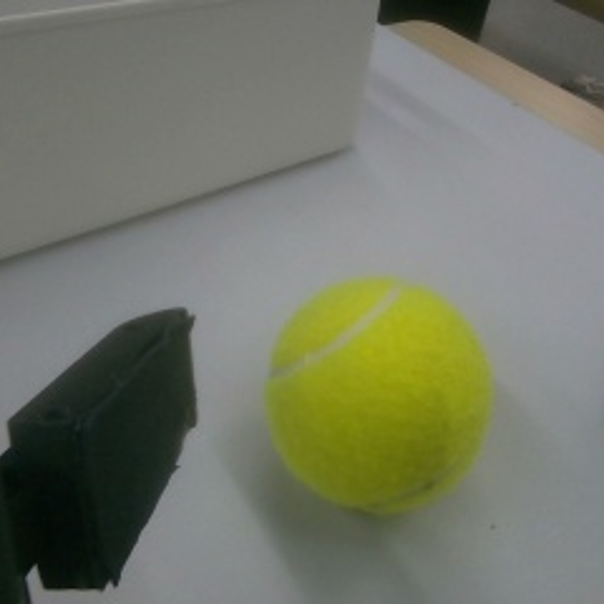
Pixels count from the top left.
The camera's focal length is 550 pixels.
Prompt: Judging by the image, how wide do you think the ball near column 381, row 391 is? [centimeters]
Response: about 6.2 centimeters

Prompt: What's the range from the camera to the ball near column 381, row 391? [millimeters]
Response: about 134 millimeters

